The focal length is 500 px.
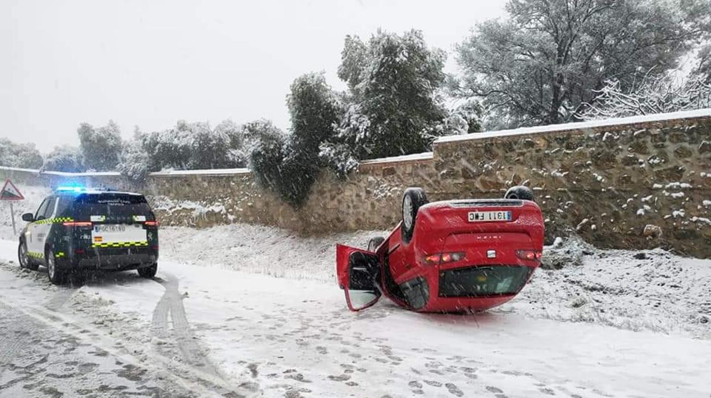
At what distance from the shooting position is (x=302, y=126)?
15.1 m

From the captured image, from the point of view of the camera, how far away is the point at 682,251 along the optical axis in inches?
308

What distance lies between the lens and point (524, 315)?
20.3 ft

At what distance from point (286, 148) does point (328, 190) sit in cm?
196

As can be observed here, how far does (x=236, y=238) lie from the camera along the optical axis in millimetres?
16781

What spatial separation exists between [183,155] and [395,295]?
63.4 feet

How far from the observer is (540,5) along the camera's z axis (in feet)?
65.0

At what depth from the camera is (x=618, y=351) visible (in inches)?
179

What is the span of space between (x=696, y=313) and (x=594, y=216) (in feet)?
9.41

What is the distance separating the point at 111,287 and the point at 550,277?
726 cm

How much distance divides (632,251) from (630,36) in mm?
13407

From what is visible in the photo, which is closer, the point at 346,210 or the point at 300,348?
the point at 300,348

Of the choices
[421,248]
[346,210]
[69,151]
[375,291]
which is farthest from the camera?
[69,151]

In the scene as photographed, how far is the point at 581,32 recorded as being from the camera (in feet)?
62.1

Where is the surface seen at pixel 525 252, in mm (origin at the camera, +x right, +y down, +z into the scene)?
(1743, 552, 5117)

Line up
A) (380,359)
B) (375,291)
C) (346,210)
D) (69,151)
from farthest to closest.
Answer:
(69,151) → (346,210) → (375,291) → (380,359)

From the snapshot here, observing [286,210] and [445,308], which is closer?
[445,308]

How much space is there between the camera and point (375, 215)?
13234mm

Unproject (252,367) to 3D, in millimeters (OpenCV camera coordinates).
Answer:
(-843, 1379, 4090)

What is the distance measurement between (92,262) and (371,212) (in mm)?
6932

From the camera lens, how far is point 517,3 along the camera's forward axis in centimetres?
2052

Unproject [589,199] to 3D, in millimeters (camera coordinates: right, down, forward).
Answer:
(4202, 5, 8945)

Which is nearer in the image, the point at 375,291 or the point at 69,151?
the point at 375,291
